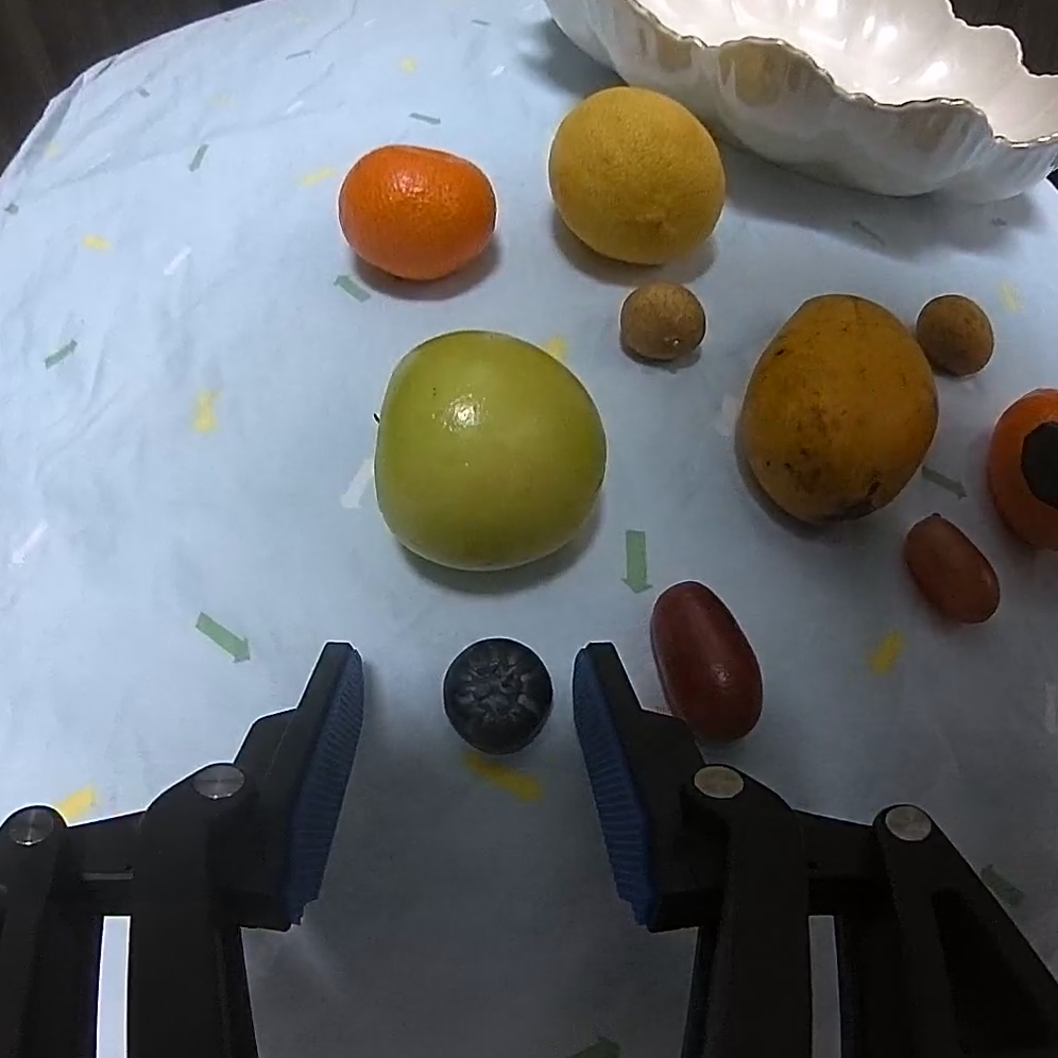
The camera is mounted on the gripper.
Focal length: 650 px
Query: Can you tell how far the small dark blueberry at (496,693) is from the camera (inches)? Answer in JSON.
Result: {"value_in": 4.7}
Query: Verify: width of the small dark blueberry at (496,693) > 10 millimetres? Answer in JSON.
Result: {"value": true}
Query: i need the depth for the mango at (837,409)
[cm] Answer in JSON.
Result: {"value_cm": 12.3}
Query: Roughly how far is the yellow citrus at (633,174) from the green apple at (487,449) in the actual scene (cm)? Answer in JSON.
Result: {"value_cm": 10.0}
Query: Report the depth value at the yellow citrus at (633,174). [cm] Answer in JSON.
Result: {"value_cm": 15.7}
